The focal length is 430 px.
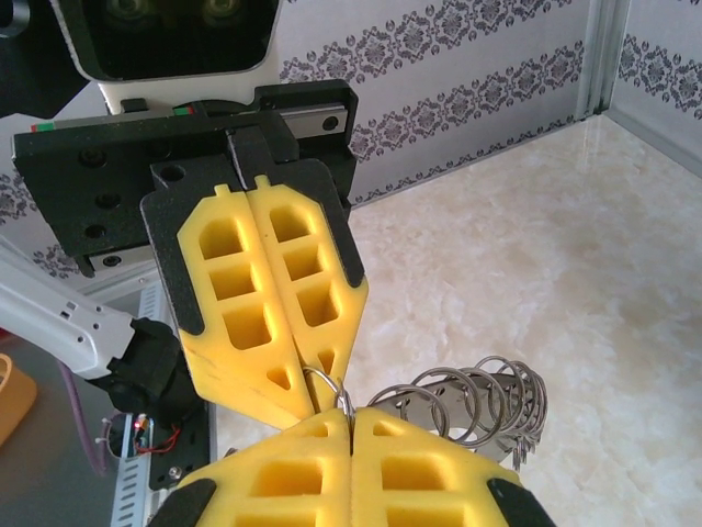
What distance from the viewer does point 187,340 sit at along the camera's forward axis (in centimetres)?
10.0

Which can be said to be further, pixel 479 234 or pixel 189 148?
pixel 479 234

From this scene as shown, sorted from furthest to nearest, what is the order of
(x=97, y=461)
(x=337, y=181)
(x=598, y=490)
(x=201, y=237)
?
(x=97, y=461) > (x=598, y=490) > (x=337, y=181) > (x=201, y=237)

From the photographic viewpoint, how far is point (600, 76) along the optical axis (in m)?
0.724

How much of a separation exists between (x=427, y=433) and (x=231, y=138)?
9.2 cm

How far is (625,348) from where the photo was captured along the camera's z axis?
45.4 cm

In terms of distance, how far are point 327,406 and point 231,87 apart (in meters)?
0.100

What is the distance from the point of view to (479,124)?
76.0 cm

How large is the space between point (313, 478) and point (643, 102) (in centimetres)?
82.3

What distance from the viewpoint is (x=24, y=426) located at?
0.602 metres

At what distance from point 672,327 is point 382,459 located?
514mm

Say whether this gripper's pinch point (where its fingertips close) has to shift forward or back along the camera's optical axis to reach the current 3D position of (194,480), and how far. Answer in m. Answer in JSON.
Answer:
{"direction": "back", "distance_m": 0.029}

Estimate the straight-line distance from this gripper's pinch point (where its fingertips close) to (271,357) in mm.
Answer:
27

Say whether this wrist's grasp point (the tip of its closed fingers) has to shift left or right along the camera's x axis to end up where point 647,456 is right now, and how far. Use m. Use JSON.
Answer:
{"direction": "right", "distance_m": 0.267}

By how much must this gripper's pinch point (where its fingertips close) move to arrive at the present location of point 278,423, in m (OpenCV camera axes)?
(-0.020, 0.005, 0.018)

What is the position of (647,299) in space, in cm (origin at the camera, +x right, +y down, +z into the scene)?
(33.6, 3.5, 48.4)

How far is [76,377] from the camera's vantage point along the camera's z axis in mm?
643

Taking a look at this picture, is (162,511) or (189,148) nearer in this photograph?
(162,511)

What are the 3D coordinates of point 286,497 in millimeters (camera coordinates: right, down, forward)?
(-9, 32, 60)

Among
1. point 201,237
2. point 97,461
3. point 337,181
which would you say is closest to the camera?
point 201,237

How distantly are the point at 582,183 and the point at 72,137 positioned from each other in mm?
666

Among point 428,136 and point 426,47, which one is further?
point 428,136

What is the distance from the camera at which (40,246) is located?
0.702 metres

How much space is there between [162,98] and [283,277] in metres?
0.068

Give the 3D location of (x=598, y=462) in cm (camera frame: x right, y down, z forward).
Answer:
(22.7, 17.9, 39.3)

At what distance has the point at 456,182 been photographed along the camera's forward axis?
0.704 meters

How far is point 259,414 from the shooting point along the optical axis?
0.367 feet
